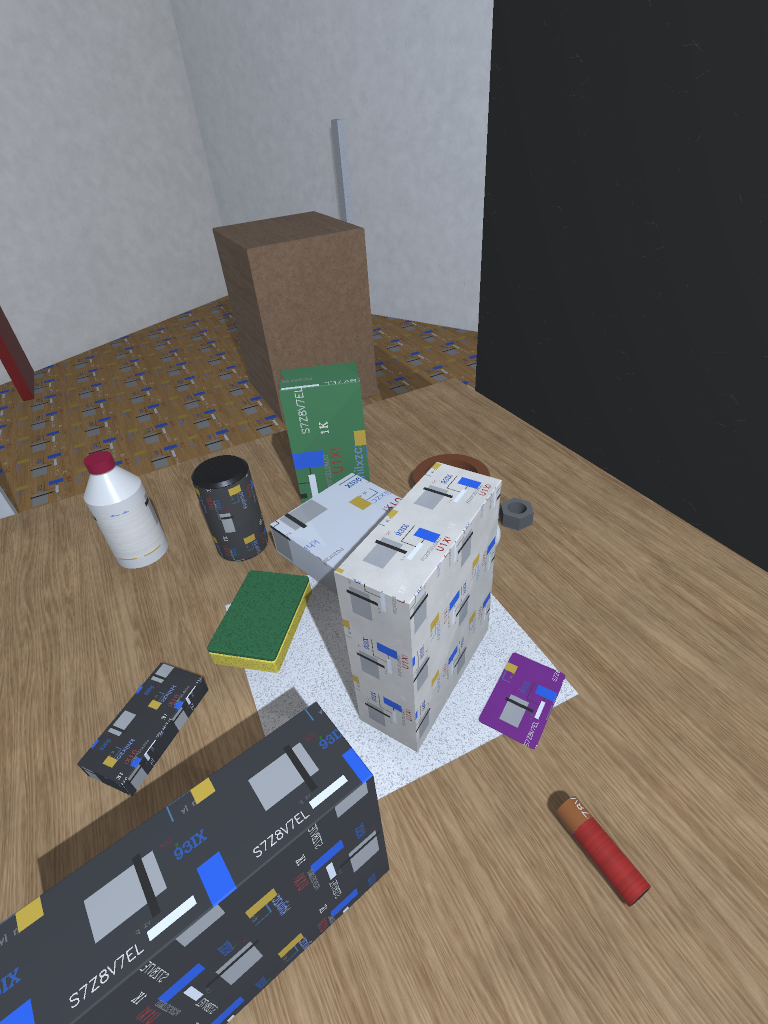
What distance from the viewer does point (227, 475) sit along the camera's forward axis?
1.963 ft

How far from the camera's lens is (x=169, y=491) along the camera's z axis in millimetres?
794

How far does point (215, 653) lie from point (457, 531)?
0.976ft

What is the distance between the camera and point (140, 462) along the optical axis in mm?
2181

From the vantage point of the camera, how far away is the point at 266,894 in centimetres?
28.0

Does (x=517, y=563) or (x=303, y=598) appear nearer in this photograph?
(x=303, y=598)

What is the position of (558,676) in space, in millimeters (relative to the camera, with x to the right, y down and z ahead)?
(169, 159, 507)

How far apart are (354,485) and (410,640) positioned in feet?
1.178

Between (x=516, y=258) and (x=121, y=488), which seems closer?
(x=121, y=488)

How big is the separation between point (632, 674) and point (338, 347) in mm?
2030

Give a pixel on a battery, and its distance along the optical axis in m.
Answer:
(603, 851), 0.375 m

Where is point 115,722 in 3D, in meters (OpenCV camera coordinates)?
(-0.244, 0.191, 0.476)

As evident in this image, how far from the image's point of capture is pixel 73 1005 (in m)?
0.226

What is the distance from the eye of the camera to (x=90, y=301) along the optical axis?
315.9 cm

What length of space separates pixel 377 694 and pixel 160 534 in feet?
1.278

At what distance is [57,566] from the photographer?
68.0 cm

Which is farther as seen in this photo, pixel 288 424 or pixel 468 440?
pixel 468 440

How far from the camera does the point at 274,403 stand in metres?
2.375

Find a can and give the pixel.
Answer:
[230,507]
